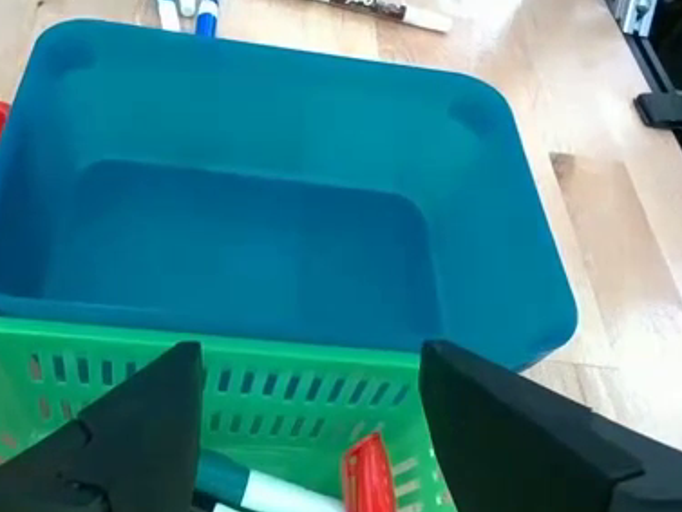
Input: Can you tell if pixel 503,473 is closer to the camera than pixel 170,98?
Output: Yes
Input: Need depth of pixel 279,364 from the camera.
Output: About 171 mm
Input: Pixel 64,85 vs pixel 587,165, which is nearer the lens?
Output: Pixel 64,85
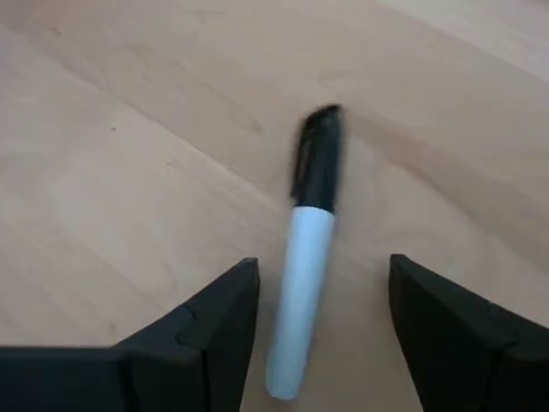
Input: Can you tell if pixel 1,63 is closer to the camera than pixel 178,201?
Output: No
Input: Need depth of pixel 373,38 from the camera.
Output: About 132 mm
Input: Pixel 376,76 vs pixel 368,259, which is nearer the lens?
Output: Pixel 368,259
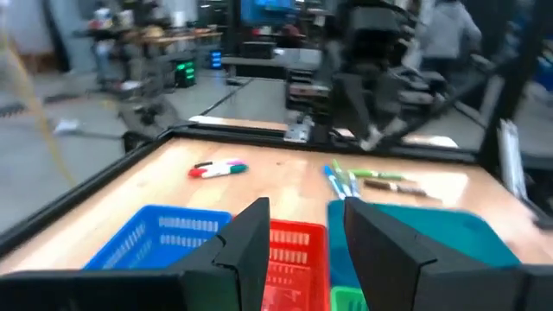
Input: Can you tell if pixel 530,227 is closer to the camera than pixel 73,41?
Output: Yes
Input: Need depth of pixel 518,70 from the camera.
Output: About 514 mm
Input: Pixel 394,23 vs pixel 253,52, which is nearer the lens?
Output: Pixel 394,23
